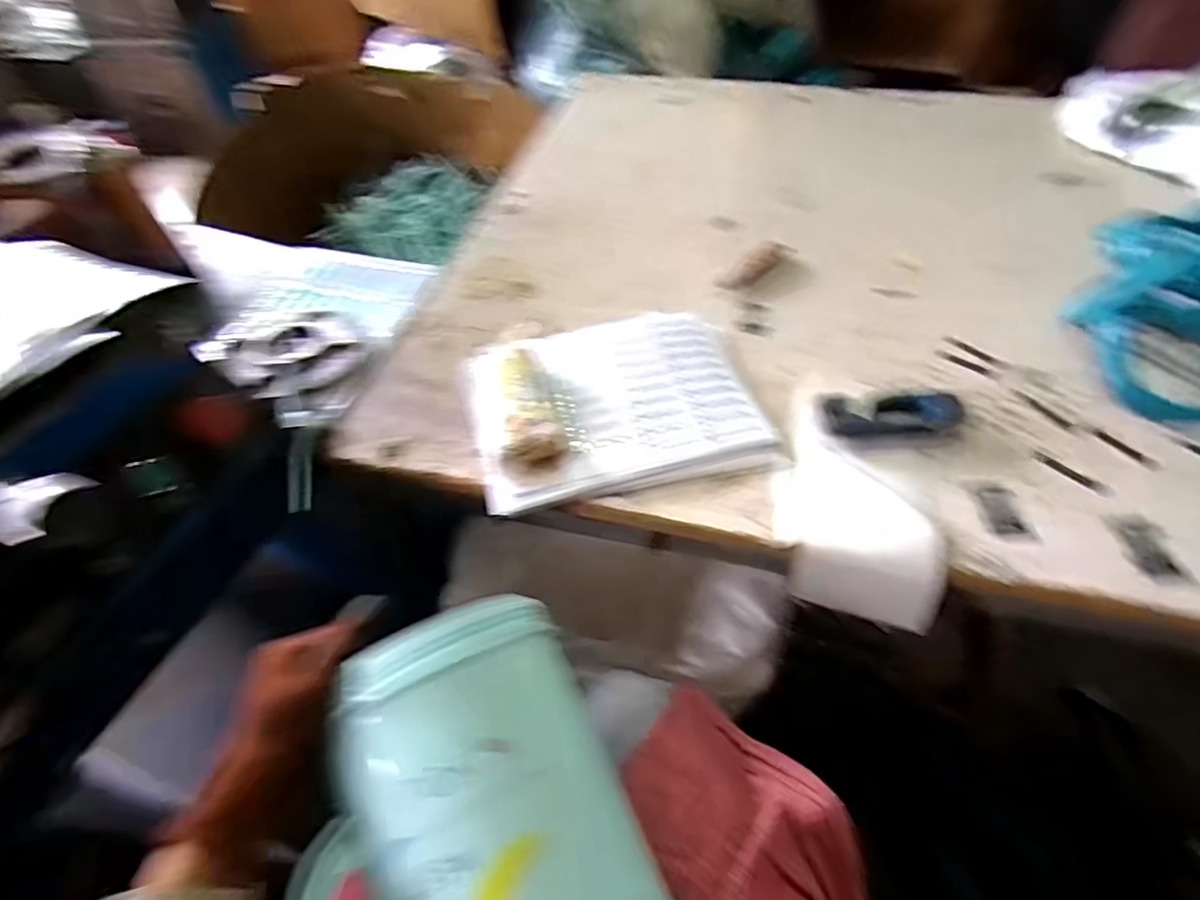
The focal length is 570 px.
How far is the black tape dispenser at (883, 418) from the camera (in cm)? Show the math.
Edge pixels: (822, 418), (965, 411)
Actual span ≈ 13.3 cm
Apparent span = √((965 - 822)² + (418 - 411)²) = 143 px
Depth = focal length × actual span / apparent span = 570 × 13.3 / 143 = 53.0 cm
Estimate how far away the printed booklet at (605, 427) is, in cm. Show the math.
Edge pixels: (473, 439), (747, 384)
Actual span ≈ 26.9 cm
Apparent span = √((747 - 473)² + (439 - 384)²) = 279 px
Depth = focal length × actual span / apparent span = 570 × 26.9 / 279 = 55.0 cm
